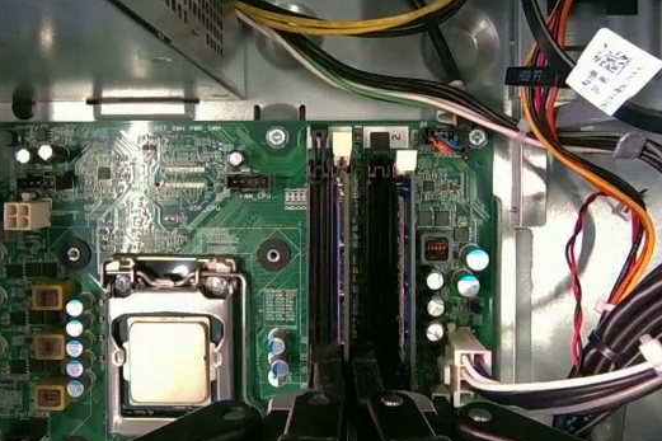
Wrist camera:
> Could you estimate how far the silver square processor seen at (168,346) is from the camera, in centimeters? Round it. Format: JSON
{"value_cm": 18}
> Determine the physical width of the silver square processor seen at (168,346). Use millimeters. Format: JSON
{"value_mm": 30}
